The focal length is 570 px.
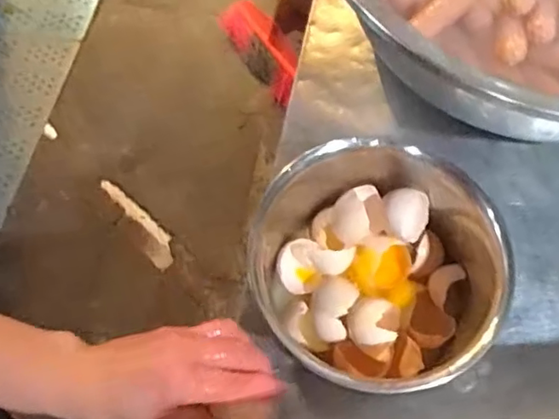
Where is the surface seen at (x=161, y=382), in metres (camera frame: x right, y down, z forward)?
(-0.077, 0.114, 0.391)

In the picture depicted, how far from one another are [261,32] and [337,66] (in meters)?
0.848

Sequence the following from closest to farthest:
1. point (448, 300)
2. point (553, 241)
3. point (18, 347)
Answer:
point (18, 347) < point (448, 300) < point (553, 241)

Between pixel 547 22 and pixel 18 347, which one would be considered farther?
pixel 547 22

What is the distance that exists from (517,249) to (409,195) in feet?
0.450

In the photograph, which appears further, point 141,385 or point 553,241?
point 553,241

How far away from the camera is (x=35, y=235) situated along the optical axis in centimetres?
131.0

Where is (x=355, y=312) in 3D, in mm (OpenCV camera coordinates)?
(59, 76, 430)

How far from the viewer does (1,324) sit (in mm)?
390

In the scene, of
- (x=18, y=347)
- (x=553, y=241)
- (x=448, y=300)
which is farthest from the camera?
(x=553, y=241)

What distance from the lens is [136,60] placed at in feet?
5.284

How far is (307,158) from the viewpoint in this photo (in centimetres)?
41.2

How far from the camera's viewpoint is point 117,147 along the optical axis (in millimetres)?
1379

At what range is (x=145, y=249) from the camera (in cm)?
128.7

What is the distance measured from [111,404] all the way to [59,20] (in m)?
1.396

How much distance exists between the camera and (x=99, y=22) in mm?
1563

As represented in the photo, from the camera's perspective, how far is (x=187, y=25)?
1594 mm

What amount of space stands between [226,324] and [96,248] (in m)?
0.951

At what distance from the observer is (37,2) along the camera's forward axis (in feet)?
5.048

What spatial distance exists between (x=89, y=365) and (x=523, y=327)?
0.341 meters

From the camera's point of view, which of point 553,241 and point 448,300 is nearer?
point 448,300

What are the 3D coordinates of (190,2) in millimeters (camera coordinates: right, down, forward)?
(-244, -579, 1580)

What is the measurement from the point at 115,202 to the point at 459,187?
1.052 m
